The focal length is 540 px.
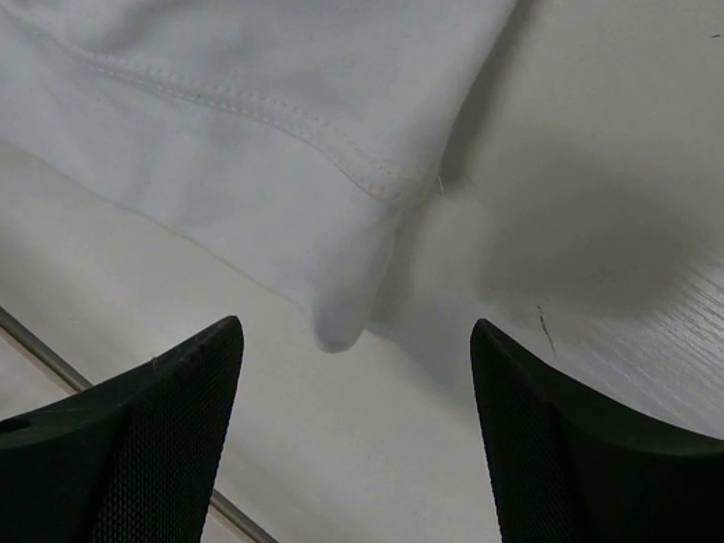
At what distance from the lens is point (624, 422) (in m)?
0.078

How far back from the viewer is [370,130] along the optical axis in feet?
0.465

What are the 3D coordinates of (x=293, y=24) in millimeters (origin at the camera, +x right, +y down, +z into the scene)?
(-18, -63, 136)

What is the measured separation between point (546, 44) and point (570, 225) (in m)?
0.042

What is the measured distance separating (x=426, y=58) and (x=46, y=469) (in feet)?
0.353

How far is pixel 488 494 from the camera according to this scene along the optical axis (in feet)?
0.648

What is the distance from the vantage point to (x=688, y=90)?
10.2 centimetres

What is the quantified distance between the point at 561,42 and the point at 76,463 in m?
0.112

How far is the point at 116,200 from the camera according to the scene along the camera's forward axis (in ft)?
0.684

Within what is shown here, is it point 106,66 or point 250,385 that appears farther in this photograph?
point 250,385

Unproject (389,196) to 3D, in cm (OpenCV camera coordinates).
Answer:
(0.8, -2.1, 15.0)

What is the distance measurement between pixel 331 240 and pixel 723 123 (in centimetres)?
10.6

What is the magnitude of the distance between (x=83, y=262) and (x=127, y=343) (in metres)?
0.048

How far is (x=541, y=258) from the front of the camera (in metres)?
0.137

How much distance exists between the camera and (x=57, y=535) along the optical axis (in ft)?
0.217

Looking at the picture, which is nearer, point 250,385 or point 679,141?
point 679,141

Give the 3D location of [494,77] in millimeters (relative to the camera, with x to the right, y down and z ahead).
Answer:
(30, -43, 119)

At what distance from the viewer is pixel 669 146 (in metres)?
0.109

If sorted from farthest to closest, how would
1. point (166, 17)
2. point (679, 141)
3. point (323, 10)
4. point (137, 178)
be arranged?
point (137, 178) → point (166, 17) → point (323, 10) → point (679, 141)

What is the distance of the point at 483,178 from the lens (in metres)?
0.133

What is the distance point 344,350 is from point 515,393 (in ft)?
0.325

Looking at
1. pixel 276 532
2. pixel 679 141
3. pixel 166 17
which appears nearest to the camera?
pixel 679 141

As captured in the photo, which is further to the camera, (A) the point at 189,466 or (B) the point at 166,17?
(B) the point at 166,17
